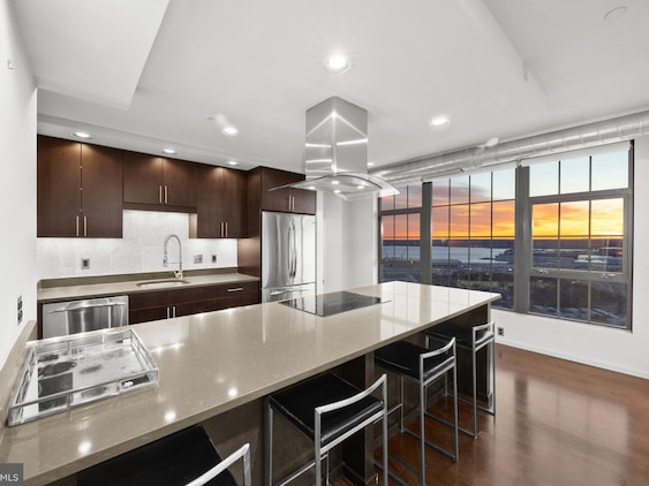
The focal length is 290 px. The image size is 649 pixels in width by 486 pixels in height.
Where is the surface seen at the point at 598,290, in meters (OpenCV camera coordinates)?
(3.06, 0.54, 3.34)

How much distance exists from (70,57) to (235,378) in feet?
5.93

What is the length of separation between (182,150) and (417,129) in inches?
102

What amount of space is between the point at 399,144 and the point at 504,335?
2.84m

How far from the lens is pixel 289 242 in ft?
13.7

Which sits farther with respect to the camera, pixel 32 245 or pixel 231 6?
pixel 32 245

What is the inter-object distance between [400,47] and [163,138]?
99.3 inches

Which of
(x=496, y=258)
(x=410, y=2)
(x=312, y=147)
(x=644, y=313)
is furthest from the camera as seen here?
(x=496, y=258)

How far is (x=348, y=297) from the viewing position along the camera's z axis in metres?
2.45

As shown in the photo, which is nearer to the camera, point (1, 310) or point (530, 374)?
point (1, 310)

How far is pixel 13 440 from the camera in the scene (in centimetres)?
69

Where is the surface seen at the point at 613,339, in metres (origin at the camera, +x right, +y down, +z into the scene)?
(3.04, 1.02, 3.16)

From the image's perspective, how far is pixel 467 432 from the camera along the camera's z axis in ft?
7.01

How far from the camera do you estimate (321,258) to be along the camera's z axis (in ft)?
15.2

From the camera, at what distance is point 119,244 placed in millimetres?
3307

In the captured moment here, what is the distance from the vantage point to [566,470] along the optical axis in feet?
5.93

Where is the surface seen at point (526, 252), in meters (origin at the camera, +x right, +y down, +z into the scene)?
(2.54, 0.13, 3.74)

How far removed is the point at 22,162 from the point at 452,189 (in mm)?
4594

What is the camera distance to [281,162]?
156 inches

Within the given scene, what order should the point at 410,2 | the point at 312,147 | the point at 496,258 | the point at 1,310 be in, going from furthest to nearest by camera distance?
the point at 496,258 → the point at 312,147 → the point at 410,2 → the point at 1,310

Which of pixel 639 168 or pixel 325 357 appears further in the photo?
pixel 639 168

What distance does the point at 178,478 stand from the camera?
0.83 m

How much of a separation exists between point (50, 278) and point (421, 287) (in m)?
3.94
